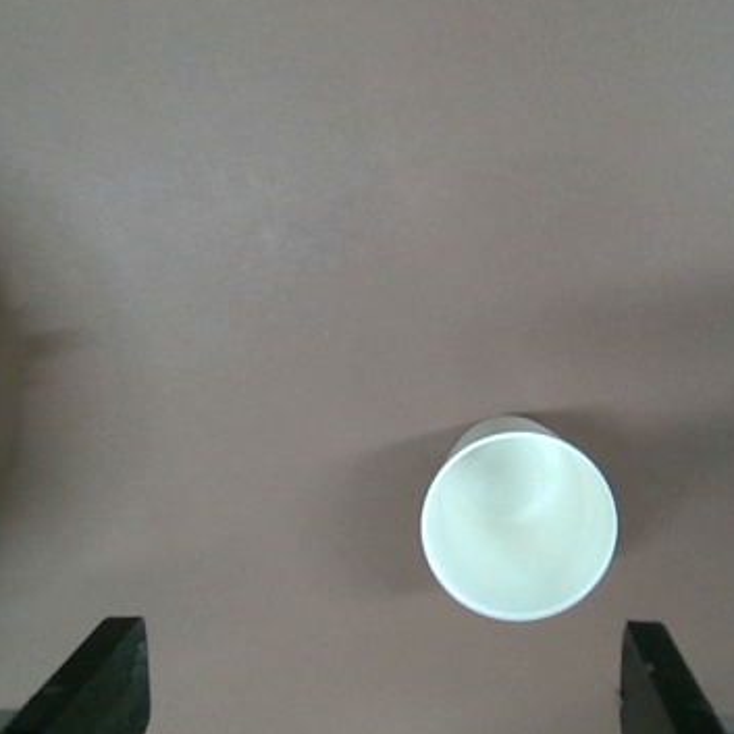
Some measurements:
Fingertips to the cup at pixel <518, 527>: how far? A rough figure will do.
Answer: The Euclidean distance from the gripper fingertips to the cup at pixel <518, 527> is 24 cm.
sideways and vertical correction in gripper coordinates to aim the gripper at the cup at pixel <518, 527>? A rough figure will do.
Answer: The alignment correction needed for the cup at pixel <518, 527> in the gripper's own frame is 5 cm to the right and 4 cm down.
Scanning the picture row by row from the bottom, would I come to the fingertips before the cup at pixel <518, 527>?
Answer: Yes.
